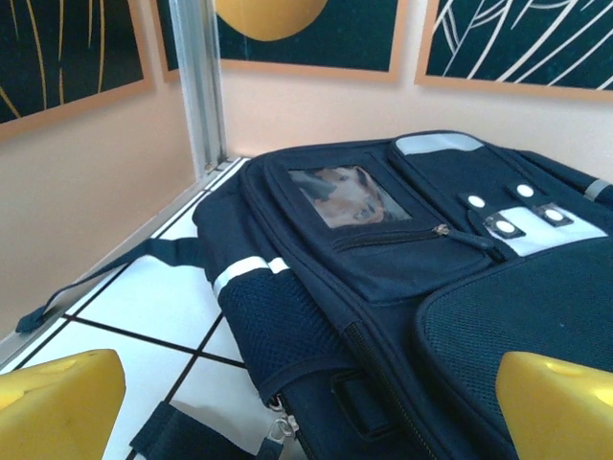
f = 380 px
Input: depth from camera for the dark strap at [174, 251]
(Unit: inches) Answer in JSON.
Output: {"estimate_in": 12.9}
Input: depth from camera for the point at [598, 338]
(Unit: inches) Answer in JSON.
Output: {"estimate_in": 7.4}
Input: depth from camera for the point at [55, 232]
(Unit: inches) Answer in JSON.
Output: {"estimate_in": 12.5}
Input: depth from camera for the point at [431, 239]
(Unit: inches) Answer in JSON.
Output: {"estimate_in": 10.3}
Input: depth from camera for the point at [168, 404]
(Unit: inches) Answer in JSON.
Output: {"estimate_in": 8.3}
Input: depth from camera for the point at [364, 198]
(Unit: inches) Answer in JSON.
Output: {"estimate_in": 11.7}
